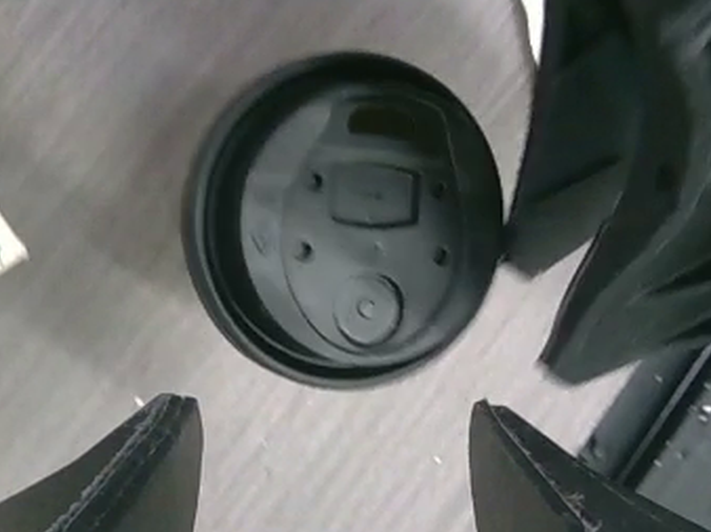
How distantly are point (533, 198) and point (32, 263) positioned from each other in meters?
0.164

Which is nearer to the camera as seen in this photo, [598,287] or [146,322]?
[598,287]

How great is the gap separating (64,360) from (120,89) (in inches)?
3.70

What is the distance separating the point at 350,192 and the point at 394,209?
0.041ft

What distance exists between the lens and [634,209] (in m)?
0.163

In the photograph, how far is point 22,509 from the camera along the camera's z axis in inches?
3.54

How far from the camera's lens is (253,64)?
29.7 centimetres

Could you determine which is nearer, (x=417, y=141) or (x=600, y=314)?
(x=600, y=314)

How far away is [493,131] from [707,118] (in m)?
0.210

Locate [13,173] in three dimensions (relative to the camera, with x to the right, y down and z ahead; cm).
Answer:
(-11.1, -3.0, 26.9)

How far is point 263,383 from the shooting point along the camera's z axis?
309mm

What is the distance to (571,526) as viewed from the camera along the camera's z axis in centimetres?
8.6

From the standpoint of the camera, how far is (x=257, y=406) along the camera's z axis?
0.308 m

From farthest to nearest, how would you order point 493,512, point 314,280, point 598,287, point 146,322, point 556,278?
point 556,278 > point 146,322 > point 314,280 > point 598,287 > point 493,512

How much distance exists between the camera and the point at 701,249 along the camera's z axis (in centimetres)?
17.2

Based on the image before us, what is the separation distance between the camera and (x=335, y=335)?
0.206m

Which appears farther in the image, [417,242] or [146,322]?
[146,322]

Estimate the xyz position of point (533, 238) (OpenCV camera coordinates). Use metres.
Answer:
(0.049, -0.007, 0.230)

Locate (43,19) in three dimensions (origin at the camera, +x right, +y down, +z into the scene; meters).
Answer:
(-0.101, -0.079, 0.269)

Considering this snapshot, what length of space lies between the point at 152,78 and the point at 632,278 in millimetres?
181

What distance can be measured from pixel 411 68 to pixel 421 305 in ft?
0.198

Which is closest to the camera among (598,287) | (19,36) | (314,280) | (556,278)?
(598,287)

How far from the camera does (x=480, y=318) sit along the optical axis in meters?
0.342
